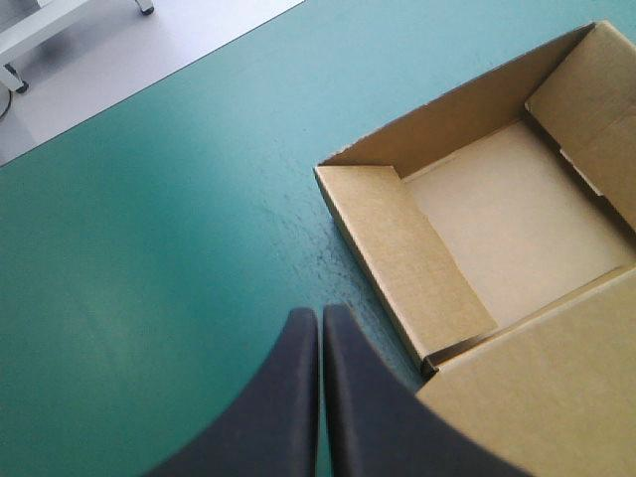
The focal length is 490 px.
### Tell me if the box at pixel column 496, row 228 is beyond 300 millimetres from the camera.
Yes.

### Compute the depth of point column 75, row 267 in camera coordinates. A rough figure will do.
That's 50 centimetres.

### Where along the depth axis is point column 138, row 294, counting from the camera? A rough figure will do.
48 centimetres.

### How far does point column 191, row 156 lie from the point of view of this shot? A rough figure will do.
Somewhere near 53 centimetres.

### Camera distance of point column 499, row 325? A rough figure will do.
Depth: 41 centimetres.

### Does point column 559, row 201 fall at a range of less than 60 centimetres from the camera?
Yes.

